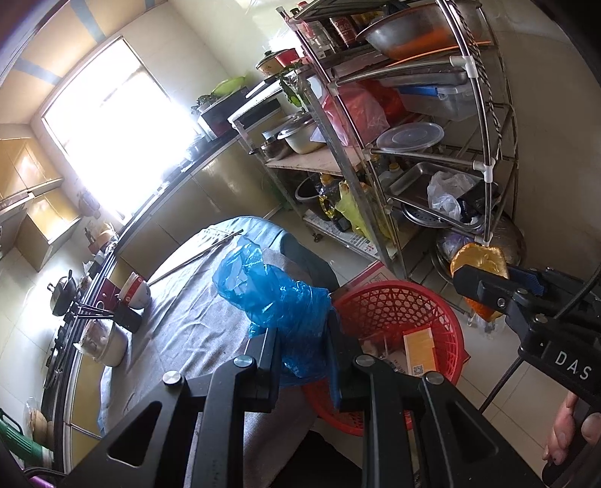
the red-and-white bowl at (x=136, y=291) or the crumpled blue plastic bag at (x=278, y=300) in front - The crumpled blue plastic bag.
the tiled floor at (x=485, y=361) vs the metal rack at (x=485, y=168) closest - The metal rack.
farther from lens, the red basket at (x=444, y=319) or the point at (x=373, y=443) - The red basket at (x=444, y=319).
